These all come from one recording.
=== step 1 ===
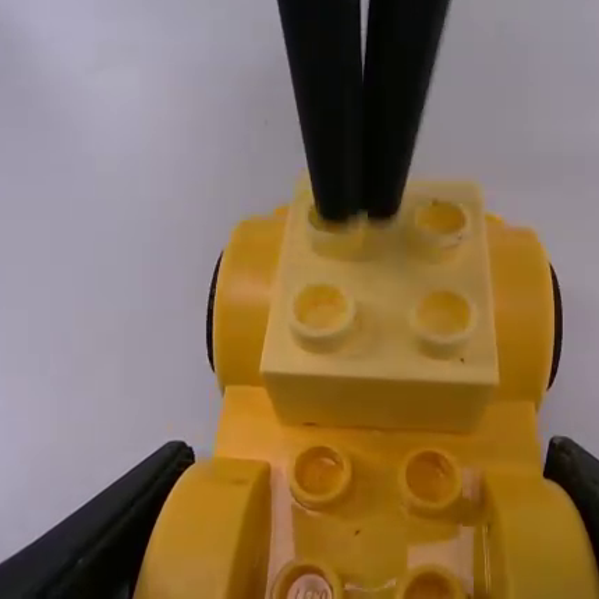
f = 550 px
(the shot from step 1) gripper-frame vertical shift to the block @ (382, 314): Up: 3.4 cm.
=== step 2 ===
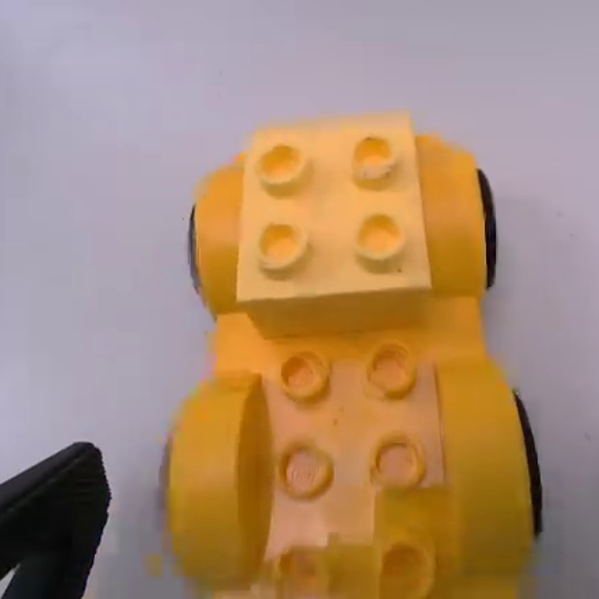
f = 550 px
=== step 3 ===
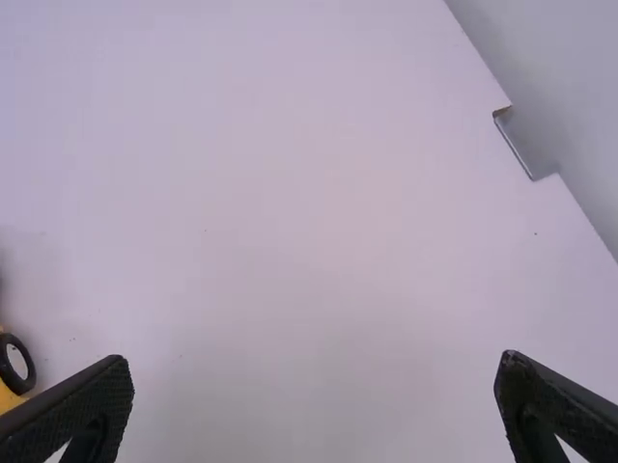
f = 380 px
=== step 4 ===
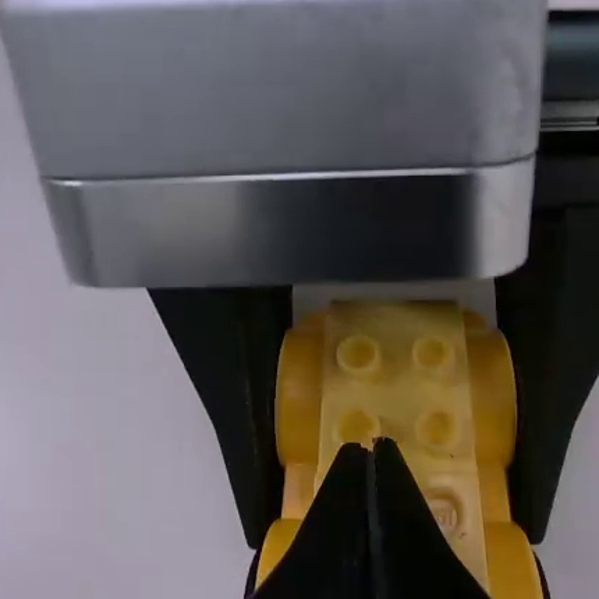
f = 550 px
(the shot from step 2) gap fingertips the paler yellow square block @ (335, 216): 4.5 cm.
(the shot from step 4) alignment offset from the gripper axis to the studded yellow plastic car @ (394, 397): Right: 0.5 cm, up: 0.6 cm.
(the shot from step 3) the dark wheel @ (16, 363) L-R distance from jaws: Left: 12.0 cm.
